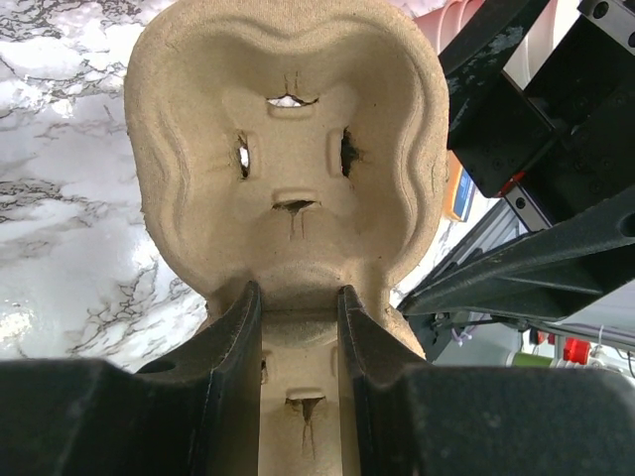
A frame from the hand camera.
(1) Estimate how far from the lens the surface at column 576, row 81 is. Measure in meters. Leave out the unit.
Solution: 0.171
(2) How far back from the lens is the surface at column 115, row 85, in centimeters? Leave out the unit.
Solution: 25.1
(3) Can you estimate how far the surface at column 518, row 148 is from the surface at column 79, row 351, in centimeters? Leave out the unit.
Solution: 29.0
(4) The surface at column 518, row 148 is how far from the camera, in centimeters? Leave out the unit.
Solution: 18.7
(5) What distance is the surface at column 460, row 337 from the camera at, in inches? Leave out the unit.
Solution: 28.3
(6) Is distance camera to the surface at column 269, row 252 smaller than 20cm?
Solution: Yes.
